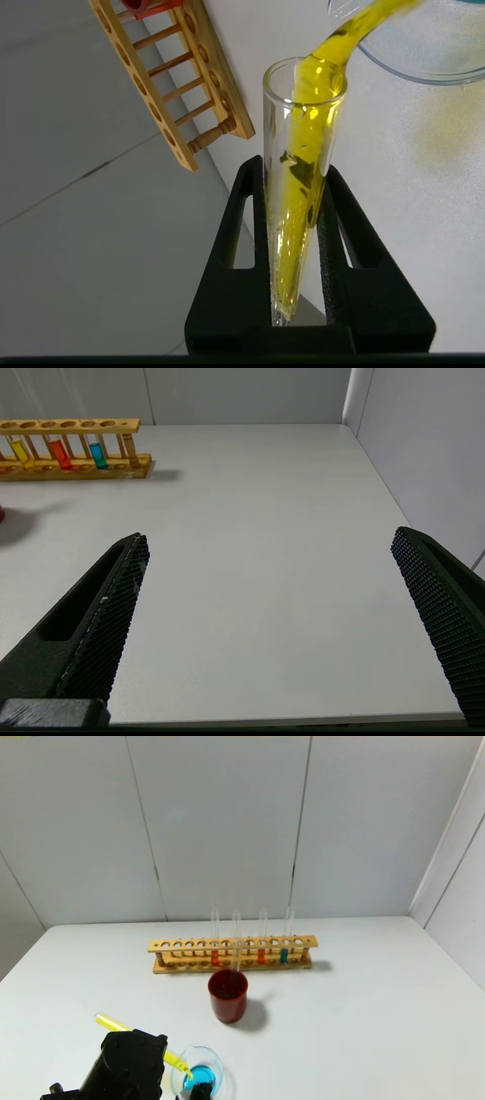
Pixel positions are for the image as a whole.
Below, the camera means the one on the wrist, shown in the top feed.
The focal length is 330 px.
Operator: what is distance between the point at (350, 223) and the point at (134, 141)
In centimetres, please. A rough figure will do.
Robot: roughly 50cm
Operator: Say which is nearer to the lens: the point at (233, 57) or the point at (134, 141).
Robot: The point at (233, 57) is in front.
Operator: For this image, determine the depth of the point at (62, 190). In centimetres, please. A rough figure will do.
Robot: 51cm.
